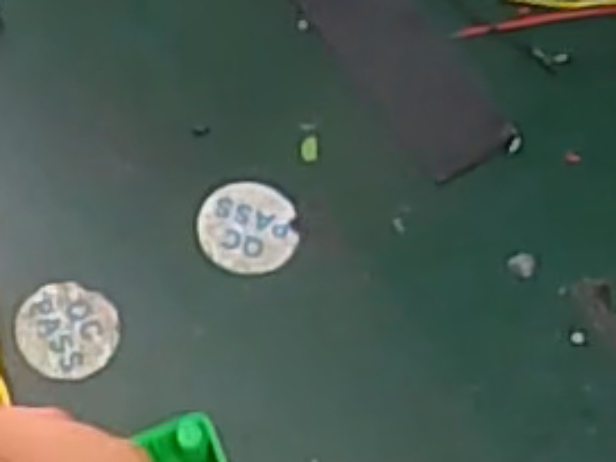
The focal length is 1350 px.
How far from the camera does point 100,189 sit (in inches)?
14.80

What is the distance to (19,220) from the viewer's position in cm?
37.1

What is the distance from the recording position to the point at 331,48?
40.0cm

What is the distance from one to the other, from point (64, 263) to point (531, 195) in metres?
0.132

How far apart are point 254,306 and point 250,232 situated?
2.2 cm

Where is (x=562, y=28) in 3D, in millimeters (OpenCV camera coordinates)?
(76, -60, 409)

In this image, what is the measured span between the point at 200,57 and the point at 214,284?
7.0 centimetres

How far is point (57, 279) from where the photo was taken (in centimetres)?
36.3

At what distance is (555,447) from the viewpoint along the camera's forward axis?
14.05 inches

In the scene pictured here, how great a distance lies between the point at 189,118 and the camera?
0.385 meters

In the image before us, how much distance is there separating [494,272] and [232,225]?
73 millimetres

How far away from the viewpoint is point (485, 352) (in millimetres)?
366

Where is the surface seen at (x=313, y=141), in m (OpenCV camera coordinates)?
(0.002, -0.025, 0.386)

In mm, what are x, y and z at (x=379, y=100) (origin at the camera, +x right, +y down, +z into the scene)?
(20, -38, 393)

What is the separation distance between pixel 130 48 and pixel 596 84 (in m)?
0.137

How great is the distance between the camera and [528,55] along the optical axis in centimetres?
40.4

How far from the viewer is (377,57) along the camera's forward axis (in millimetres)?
400

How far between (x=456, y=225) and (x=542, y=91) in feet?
0.167
